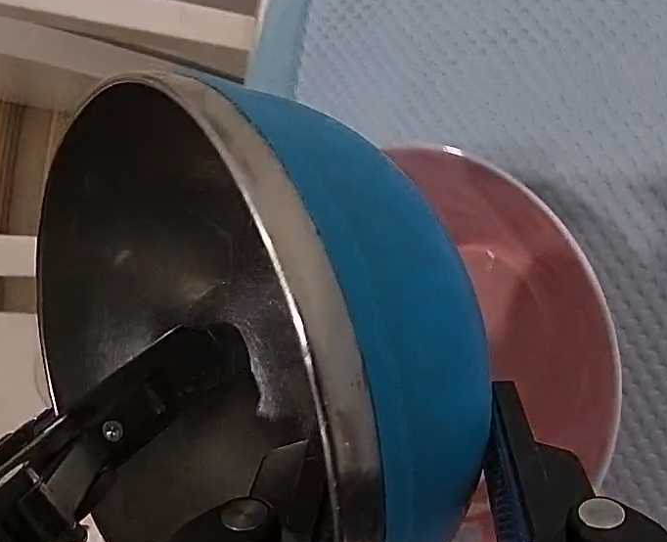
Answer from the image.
**Distance of the surface at column 317, row 4 relative to the surface at column 467, row 366?**
approx. 24.0 cm

**Looking at this photo, is the surface at column 467, row 366 farther from the camera than the surface at column 570, row 133? (Y/N)**
N

**How far does the surface at column 75, row 433 lie from the point of view of this shot?**
approx. 13.0 cm

**Which object, the surface at column 56, row 45 or the surface at column 107, row 102, has more distance to the camera?**
the surface at column 56, row 45

